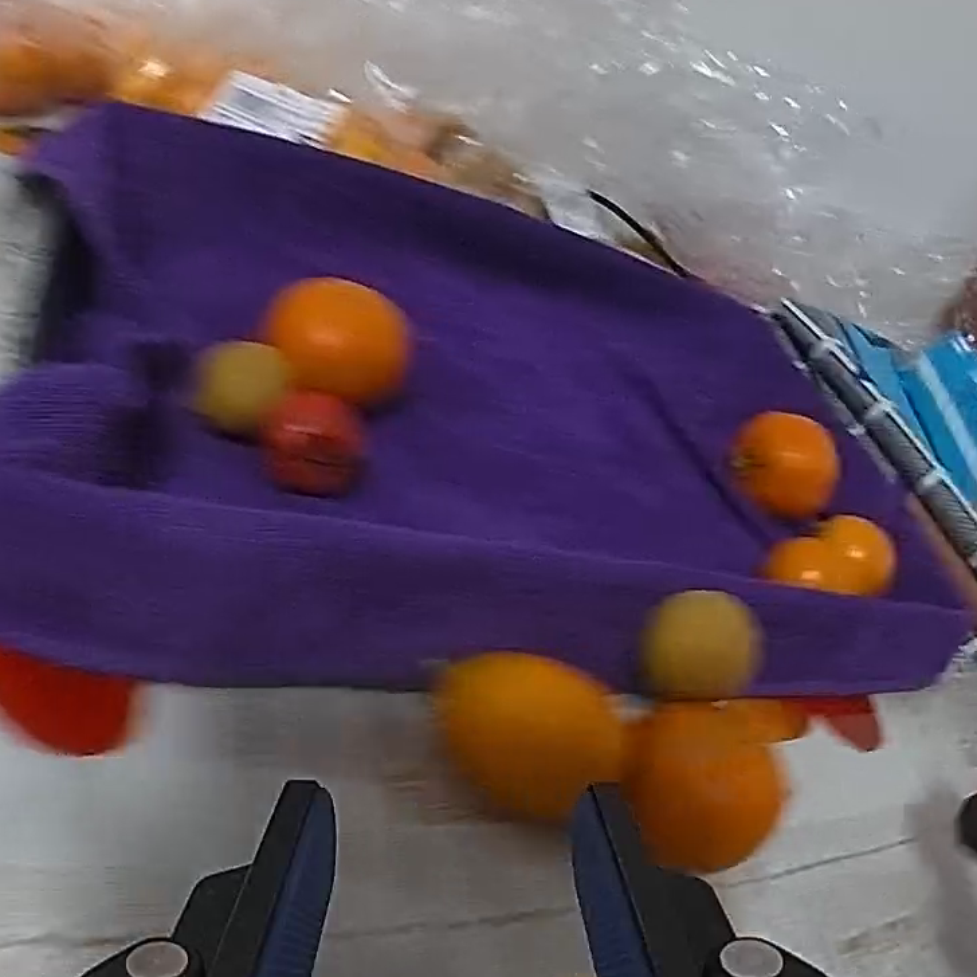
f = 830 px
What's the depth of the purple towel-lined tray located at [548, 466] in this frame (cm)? 26.3 cm or so.
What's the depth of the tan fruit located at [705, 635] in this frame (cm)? 18.2 cm or so.
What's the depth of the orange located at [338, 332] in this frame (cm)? 21.2 cm or so.
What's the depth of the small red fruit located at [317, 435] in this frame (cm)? 19.2 cm or so.
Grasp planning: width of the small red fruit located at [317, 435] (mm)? The small red fruit located at [317, 435]: about 24 mm.
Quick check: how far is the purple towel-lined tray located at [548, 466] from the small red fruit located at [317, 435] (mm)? Around 95 mm, point to point.
